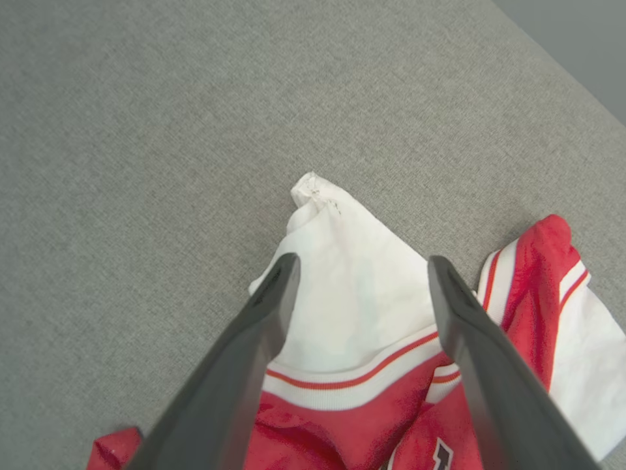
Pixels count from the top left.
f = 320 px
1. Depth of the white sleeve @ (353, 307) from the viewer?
Roughly 16.3 centimeters from the viewpoint.
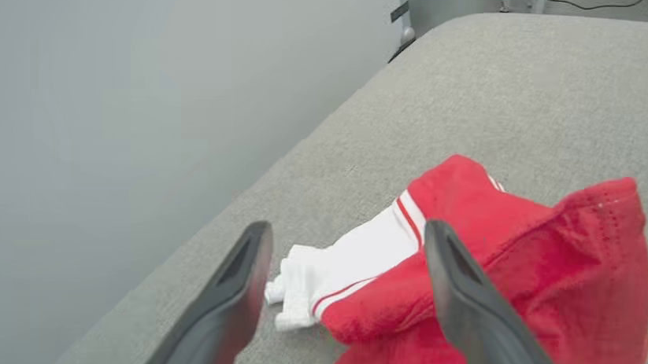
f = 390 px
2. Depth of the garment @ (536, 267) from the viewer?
Roughly 15.1 centimeters from the viewpoint.
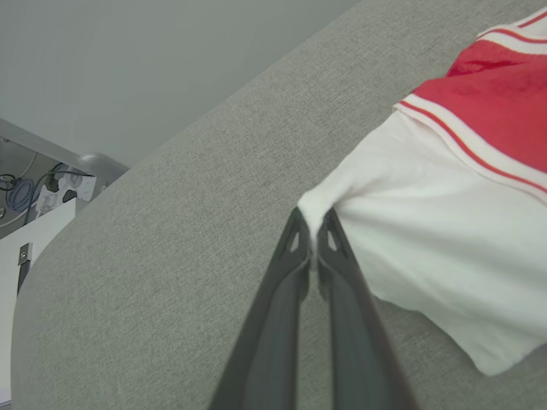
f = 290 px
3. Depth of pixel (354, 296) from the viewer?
Roughly 6.6 centimeters from the viewpoint.
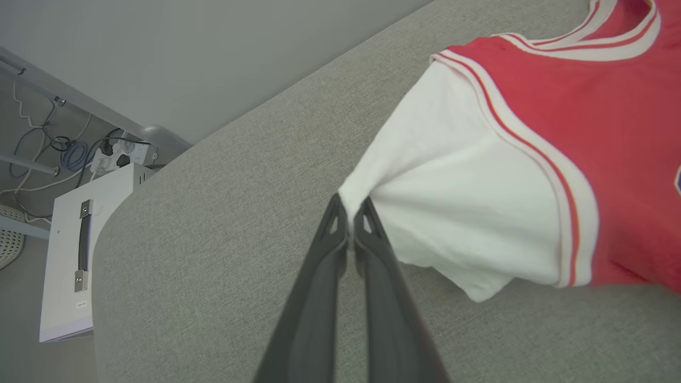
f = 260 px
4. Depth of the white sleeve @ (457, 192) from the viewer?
Roughly 12.2 centimeters from the viewpoint.
